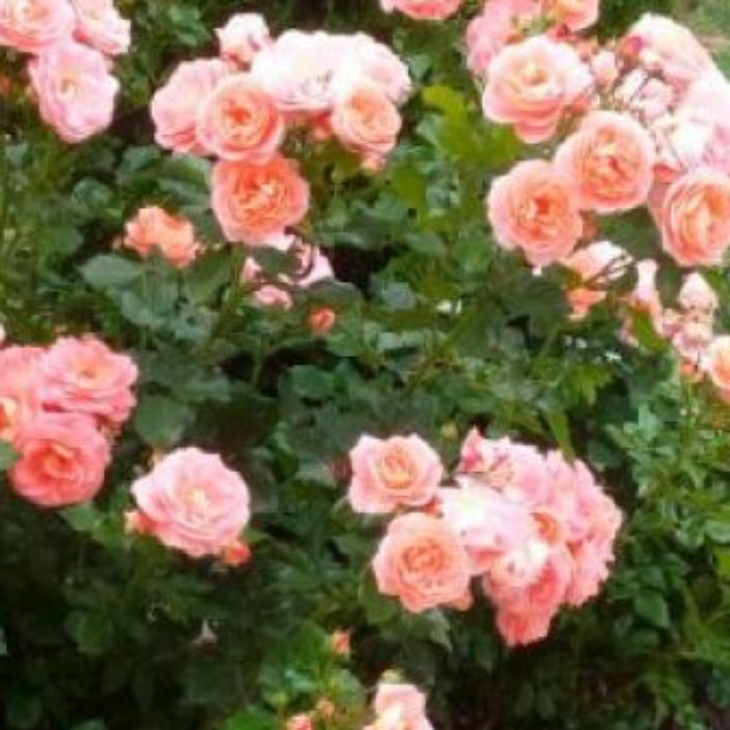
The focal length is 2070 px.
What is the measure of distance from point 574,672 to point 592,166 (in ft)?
3.46

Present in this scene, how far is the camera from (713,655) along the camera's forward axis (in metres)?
2.77

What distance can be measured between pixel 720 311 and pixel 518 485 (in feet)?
3.44

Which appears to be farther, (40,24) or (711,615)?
(711,615)

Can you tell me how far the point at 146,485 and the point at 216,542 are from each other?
0.09 metres

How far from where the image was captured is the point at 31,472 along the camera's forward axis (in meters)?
2.07

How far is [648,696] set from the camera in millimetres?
2936

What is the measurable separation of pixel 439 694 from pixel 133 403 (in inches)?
31.6

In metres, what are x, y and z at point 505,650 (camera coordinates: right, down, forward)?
(0.19, 0.39, 2.82)

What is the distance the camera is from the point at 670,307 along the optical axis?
2.31 meters

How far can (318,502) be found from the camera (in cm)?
242

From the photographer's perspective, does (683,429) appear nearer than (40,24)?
No

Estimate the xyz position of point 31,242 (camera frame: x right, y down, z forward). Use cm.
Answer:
(-40, -15, 246)

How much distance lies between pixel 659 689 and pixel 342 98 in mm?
1150

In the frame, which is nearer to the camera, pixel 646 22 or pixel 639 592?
pixel 646 22

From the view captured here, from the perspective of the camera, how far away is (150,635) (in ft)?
7.56

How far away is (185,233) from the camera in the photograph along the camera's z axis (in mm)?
2296

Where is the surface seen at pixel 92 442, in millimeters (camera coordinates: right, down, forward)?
(-275, 78, 2081)

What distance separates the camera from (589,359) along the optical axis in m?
2.73

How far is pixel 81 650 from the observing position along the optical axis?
2.23m

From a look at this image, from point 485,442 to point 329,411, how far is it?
201mm
